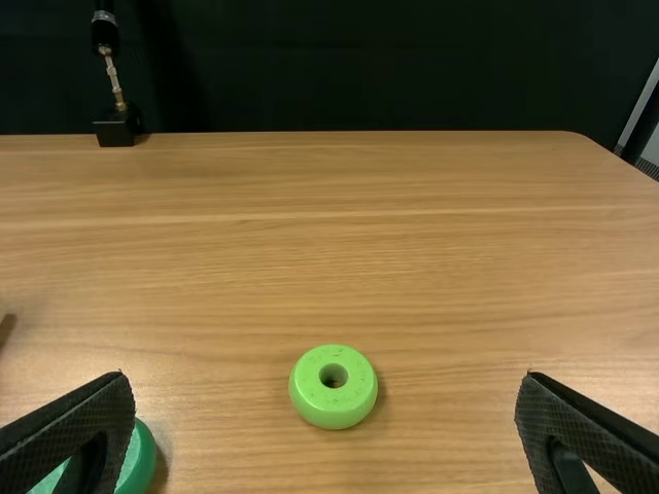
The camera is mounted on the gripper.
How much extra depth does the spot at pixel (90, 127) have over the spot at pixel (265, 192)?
~24.7cm
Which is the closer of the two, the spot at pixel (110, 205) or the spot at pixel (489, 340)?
the spot at pixel (489, 340)
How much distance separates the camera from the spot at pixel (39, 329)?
~28.8cm
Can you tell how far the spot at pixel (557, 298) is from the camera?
~32.7cm
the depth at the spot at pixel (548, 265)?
~36.2cm
